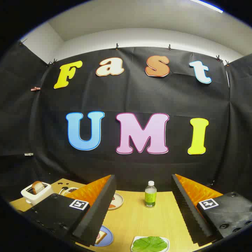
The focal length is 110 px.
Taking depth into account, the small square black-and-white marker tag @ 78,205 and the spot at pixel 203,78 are 110 cm apart.
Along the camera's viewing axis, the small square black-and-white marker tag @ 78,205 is 6 cm out.
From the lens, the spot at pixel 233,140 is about 61 cm away.
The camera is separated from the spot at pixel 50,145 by 88 cm.
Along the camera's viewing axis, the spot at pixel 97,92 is 84 cm out.
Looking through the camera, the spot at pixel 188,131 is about 73 cm away.
